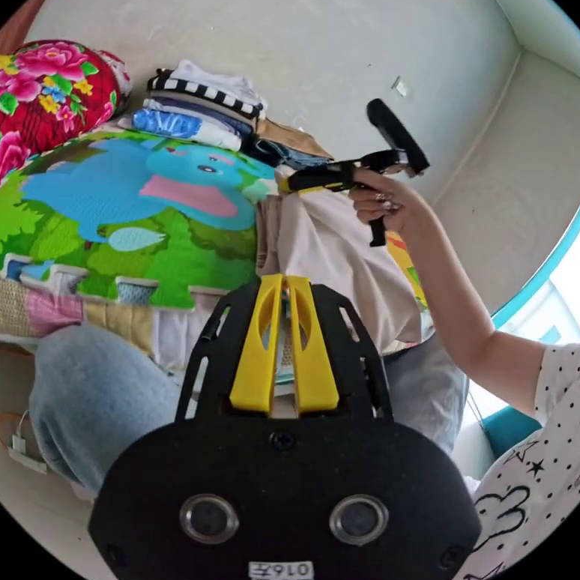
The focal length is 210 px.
How much greater is the camera distance to point 200,247 than to point 265,369?
A. 10 cm
B. 3 cm
C. 6 cm
D. 18 cm
D.

How much greater is the camera distance to point 391,98 than to point 168,182?
A. 24 cm
B. 11 cm
C. 51 cm
C.

How much greater is the camera distance to point 163,266 than to point 315,363?
A. 7 cm
B. 10 cm
C. 14 cm
C.

What's the z-distance of point 119,159 from the camera?
A. 30 cm
B. 97 cm
C. 17 cm
D. 54 cm
A.

How far are point 168,182 and point 119,159 from each other?
A. 15 cm
B. 91 cm
C. 50 cm
D. 27 cm
A.

Report the point-to-point distance between point 391,98 and point 265,369.
A. 474 cm
B. 221 cm
C. 151 cm
D. 324 cm
C.

Estimate the true distance between point 163,266 and point 200,247.
A. 8 cm
B. 6 cm
C. 11 cm
B.

